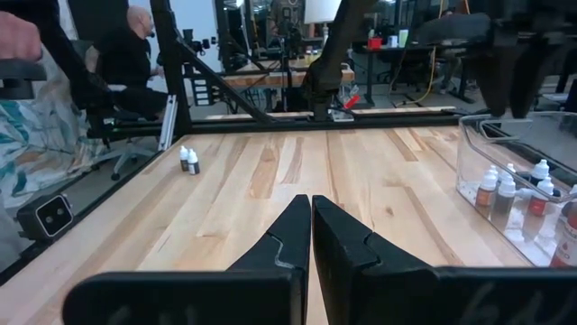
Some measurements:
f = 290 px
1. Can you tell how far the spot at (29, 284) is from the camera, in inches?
Approx. 12.6 in.
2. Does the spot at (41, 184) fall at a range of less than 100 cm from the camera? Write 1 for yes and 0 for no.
0
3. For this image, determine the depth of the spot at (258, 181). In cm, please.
Approx. 51.9 cm.
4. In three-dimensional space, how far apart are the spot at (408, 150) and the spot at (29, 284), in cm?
Approx. 61.4 cm.
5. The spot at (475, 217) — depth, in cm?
Approx. 38.5 cm.
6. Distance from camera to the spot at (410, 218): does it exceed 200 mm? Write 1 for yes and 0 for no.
1
